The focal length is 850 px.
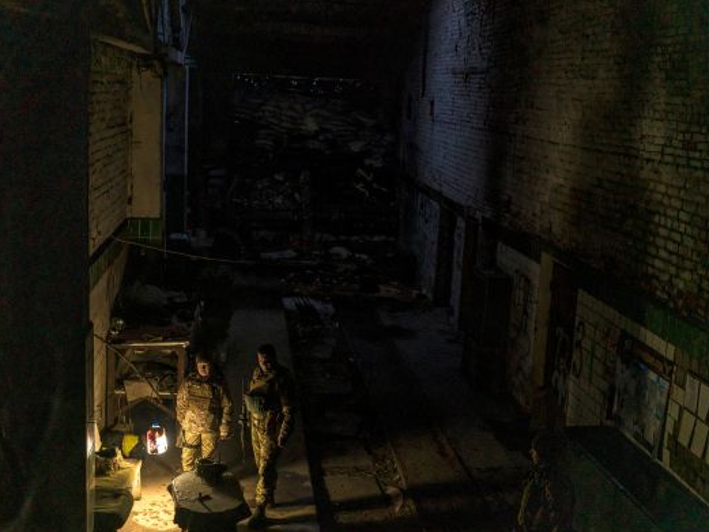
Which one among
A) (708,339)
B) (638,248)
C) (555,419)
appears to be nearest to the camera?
(708,339)

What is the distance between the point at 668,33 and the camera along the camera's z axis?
8185 millimetres

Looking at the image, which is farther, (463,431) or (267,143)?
(267,143)

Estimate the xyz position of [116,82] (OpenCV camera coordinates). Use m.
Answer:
(-3.13, -2.42, 11.23)

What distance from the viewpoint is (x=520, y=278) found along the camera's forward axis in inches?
500

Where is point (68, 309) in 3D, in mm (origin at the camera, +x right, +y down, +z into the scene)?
(-2394, 364, 7201)

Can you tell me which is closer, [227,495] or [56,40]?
[56,40]

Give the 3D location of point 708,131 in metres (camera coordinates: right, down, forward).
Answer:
(3.11, -1.18, 7.39)

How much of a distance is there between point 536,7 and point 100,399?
8.07 m

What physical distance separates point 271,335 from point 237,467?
5233mm

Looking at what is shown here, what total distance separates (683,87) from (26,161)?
5.76 m

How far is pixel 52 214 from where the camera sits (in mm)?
6637

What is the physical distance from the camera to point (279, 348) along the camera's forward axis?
14.3 m

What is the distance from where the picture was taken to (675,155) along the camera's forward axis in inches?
314

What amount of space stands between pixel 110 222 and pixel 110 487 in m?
4.07

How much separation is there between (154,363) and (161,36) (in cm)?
590

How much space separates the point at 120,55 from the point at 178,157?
11446mm

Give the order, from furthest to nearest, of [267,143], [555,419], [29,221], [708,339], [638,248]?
[267,143] > [555,419] > [638,248] > [708,339] > [29,221]

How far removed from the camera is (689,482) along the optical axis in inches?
303

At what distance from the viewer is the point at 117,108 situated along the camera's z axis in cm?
1146

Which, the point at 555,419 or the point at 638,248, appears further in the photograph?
the point at 555,419

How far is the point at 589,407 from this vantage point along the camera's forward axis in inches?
395

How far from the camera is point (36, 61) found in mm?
6016
